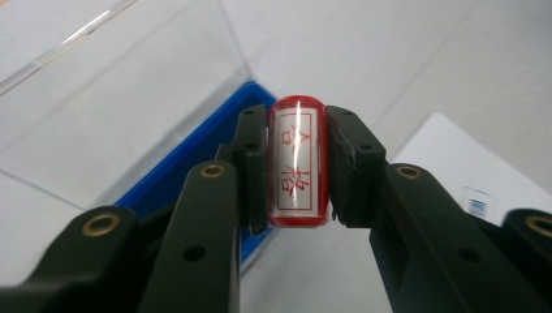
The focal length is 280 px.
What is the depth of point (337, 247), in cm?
18.4
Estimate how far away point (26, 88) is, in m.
0.212
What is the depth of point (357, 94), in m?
0.219
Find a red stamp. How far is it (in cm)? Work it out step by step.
Location: (297, 161)
Edges: (298, 95), (298, 226)
Size in pixels = 226 − 95 = 131 px
Real size ≈ 4.8 cm
Depth = focal length × real size / size in pixels = 280 × 4.8 / 131 = 10.3 cm
